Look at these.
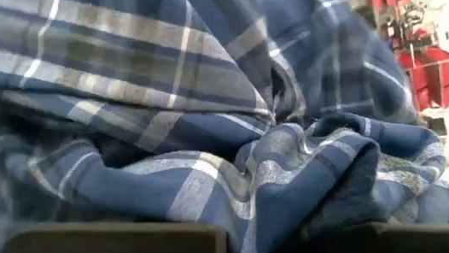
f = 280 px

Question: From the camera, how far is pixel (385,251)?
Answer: 3.6 cm

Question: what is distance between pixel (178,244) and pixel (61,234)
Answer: 1.5 cm

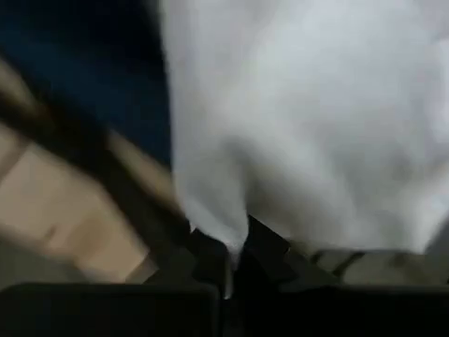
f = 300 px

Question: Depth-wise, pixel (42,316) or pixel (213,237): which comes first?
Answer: pixel (42,316)

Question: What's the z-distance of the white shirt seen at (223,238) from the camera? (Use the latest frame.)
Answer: 8.1 cm

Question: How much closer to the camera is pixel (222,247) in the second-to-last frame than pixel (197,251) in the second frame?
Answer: 3.4 cm

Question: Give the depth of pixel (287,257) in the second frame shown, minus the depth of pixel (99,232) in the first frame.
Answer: 3.5 cm

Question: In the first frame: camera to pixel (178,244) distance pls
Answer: 3.5 cm

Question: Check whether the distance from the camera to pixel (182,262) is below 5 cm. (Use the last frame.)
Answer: no

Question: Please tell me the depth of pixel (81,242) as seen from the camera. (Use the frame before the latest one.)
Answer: 3.6 cm

